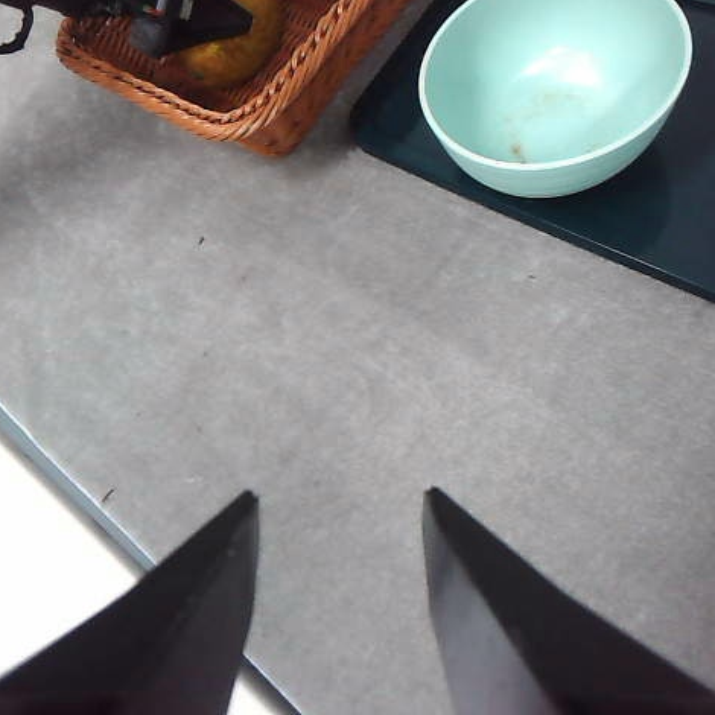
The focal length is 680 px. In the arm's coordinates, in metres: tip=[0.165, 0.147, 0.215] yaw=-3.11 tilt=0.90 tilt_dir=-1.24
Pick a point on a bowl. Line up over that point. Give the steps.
Bowl: pixel (554, 76)
Where the gripper would land: (499, 624)
Gap right in the picture ≈ 0.061 m
Gap up in the picture ≈ 0.273 m
Picture right, in the arm's axes = (cos(yaw), sin(yaw)) = (cos(-3.11), sin(-3.11)) = (-1.000, -0.032)
Picture up, in the arm's axes = (-sin(yaw), cos(yaw)) = (0.032, -1.000)
Move = gap right × picture right + gap up × picture up = 0.061 × (-1.000, -0.032) + 0.273 × (0.032, -1.000) = (-0.052, -0.275) m
Goal = tip + move = (0.165, 0.147) + (-0.052, -0.275) = (0.113, -0.128) m
Distance to move = √((-0.052)² + (-0.275)²) = 0.280 m
Already lined up (within 0.02 m)? 0.280 ≥ 0.02, so no
